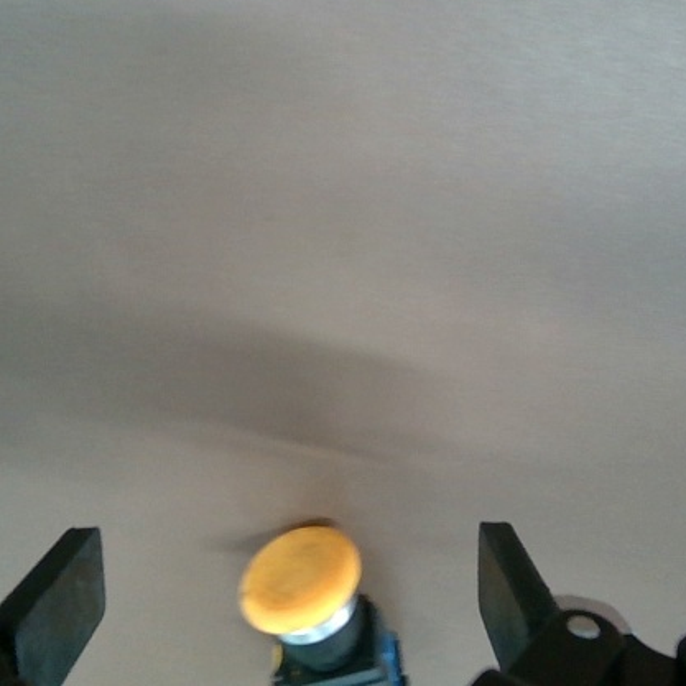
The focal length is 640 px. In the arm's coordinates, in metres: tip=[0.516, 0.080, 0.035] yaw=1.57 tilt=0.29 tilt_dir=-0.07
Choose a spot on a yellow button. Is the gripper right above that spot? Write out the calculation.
Yellow button: pixel (305, 574)
Going straight down, the gripper lands at: (304, 440)
Offset right in the image ≈ 0.000 m
Offset up in the image ≈ -0.036 m
Image right, in the arm's axes = (cos(yaw), sin(yaw)) = (cos(1.57), sin(1.57)) = (0.001, 1.000)
Image up, in the arm's axes = (-sin(yaw), cos(yaw)) = (-1.000, 0.001)
Move = offset right · image right + offset up · image up = 0.000 · (0.001, 1.000) + (-0.036) · (-1.000, 0.001) = (0.036, 0.000) m
Goal = tip + move = (0.516, 0.080) + (0.036, 0.000) = (0.552, 0.080) m
Distance to move = √(0.036² + 0.000²) = 0.036 m
Lined up (within 0.02 m)? 0.036 ≥ 0.02, so no
